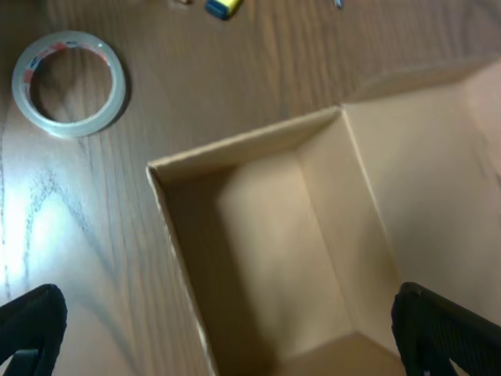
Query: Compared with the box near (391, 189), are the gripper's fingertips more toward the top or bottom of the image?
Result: Bottom.
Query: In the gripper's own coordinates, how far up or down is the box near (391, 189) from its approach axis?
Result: 0.028 meters down.
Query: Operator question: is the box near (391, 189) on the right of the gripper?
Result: Yes.
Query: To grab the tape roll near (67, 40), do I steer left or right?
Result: Left.
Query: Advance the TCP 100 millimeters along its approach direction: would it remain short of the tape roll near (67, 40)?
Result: Yes.
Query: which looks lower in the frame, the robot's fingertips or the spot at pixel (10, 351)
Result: The spot at pixel (10, 351).
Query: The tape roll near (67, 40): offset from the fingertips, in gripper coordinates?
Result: 0.148 meters left, 0.065 meters up, 0.266 meters forward.
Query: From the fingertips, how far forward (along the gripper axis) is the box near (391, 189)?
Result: 0.141 meters.
